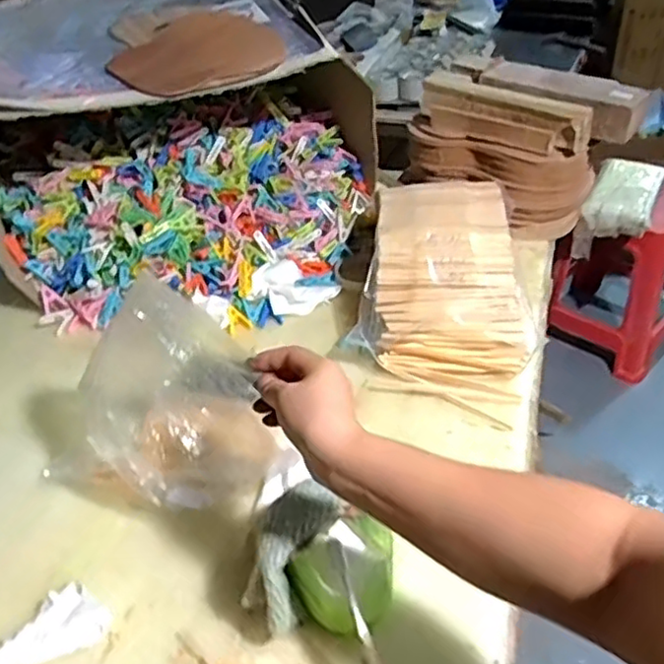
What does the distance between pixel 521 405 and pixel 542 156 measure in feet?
1.480

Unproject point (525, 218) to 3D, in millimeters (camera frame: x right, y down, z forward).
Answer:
(323, -190, 1106)

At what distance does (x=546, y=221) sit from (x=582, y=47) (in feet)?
4.982

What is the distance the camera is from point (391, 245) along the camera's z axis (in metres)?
0.902

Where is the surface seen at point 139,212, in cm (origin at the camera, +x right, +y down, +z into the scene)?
(-30.0, -18.6, 103.3)

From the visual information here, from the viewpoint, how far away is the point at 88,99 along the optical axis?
0.888 m

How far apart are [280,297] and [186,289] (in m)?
0.140

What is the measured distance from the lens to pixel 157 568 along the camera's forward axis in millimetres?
663

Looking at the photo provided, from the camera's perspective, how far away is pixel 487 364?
836 millimetres

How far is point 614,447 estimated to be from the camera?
76.34 inches

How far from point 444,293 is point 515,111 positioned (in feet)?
1.293

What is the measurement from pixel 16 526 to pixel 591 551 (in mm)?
605

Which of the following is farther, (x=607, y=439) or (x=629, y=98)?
(x=607, y=439)

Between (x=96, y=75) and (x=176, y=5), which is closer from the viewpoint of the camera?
(x=96, y=75)

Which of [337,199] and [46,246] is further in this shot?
[337,199]

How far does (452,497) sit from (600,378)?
166.9cm

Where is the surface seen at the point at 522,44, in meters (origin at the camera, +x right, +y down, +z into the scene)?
(0.609, -0.917, 2.119)

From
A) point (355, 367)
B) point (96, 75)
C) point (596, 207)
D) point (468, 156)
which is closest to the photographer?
point (355, 367)

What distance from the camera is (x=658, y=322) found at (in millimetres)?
2189

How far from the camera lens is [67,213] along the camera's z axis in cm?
106.3

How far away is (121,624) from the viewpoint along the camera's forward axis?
620mm

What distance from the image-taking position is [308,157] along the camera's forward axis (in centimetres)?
117.1

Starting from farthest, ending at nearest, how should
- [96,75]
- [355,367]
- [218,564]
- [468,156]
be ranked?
[468,156] > [96,75] > [355,367] > [218,564]
